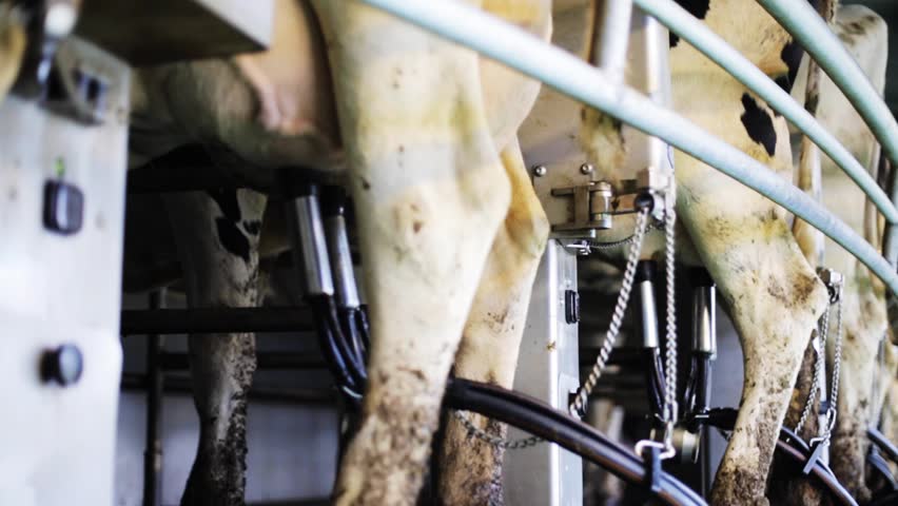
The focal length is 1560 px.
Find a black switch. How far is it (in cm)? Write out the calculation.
Position in the image: (62, 207)
Endpoints: (57, 180), (69, 234)
Span in pixels = √((69 - 57)² + (234 - 180)²) = 55 px
Physical span ≈ 6.4 cm
Depth = focal length · physical span / span in pixels = 1560 · 6.4 / 55 = 181.5 cm
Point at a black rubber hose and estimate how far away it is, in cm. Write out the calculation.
Position in the image: (332, 347)
Endpoints: (314, 296), (351, 395)
Span in pixels = √((351 - 314)² + (395 - 296)²) = 106 px
Physical span ≈ 15.8 cm
Depth = focal length · physical span / span in pixels = 1560 · 15.8 / 106 = 232.5 cm
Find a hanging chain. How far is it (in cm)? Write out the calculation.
Position in the image: (670, 331)
Endpoints: (668, 451), (670, 207)
Span in pixels = √((670 - 668)² + (451 - 207)²) = 244 px
Physical span ≈ 35.6 cm
Depth = focal length · physical span / span in pixels = 1560 · 35.6 / 244 = 227.6 cm
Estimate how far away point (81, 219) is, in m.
1.835
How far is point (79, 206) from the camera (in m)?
1.832
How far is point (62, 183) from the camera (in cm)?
181.3
